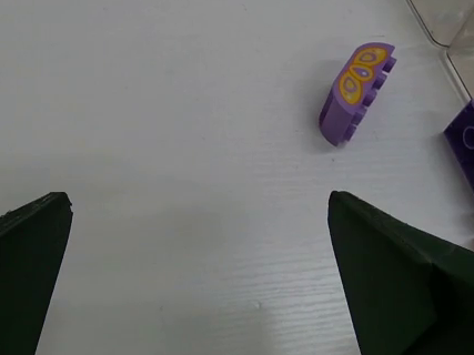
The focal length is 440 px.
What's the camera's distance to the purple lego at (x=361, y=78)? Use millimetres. 243 mm
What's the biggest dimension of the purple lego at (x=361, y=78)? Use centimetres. 6.6 cm
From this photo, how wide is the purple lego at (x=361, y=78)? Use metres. 0.024 m
